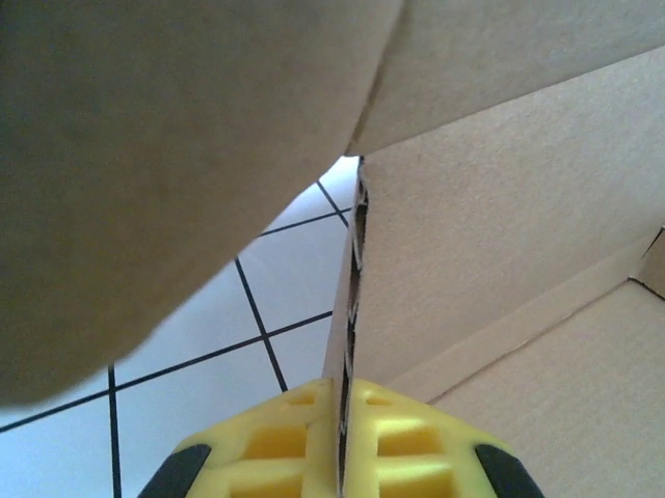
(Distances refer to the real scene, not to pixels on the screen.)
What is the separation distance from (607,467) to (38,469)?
30.8 centimetres

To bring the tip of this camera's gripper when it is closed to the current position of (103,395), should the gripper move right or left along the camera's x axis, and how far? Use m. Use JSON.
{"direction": "left", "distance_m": 0.142}

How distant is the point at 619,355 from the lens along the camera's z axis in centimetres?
26.5

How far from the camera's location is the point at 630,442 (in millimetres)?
227

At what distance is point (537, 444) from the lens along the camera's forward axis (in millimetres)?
227

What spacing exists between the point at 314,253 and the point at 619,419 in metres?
0.23

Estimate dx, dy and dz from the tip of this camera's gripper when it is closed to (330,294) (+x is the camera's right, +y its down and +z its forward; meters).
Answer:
(-0.001, -0.002, 0.213)

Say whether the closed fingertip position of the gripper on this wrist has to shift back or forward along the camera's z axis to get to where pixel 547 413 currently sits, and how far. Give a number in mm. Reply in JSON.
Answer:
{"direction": "forward", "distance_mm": 146}

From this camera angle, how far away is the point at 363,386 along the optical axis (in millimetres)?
86

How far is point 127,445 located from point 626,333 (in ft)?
1.06

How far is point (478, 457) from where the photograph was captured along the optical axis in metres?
0.06

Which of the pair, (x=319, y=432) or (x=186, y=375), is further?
(x=186, y=375)

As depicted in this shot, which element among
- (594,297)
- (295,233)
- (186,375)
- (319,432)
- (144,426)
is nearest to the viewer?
(319,432)

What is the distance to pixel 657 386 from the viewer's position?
0.820ft

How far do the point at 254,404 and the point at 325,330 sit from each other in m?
0.07

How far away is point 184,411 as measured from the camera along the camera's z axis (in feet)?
0.80

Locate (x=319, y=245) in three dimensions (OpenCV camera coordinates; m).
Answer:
(-0.009, -0.005, 0.343)

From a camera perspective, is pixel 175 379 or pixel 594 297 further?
pixel 594 297

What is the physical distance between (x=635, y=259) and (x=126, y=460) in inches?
13.90

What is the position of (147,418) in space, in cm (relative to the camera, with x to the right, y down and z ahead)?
(-10.9, 9.9, 24.2)

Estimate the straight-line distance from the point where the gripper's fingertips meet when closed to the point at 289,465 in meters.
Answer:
0.04

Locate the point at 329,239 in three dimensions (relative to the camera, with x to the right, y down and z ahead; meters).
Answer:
(-0.001, -0.010, 0.349)

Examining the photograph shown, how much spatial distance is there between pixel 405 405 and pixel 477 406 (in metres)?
0.19

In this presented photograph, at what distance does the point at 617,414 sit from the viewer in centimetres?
23.9

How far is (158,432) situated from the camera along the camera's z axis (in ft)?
0.78

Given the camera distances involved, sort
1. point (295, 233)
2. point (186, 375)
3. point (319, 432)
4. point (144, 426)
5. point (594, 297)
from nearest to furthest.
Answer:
point (319, 432), point (144, 426), point (186, 375), point (594, 297), point (295, 233)

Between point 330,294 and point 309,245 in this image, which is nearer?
point 330,294
